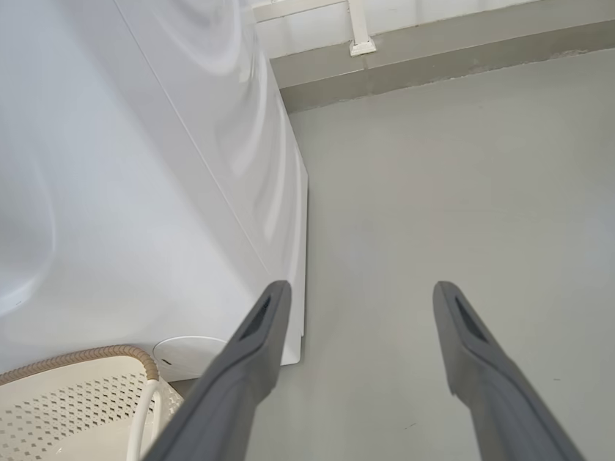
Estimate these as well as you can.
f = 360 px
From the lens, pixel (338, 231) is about 0.63 metres away.
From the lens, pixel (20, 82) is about 0.21 metres away.
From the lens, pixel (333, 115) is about 0.90 metres away.
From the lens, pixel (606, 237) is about 0.46 metres away.
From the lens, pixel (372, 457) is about 0.38 metres away.
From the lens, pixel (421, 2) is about 0.93 metres away.
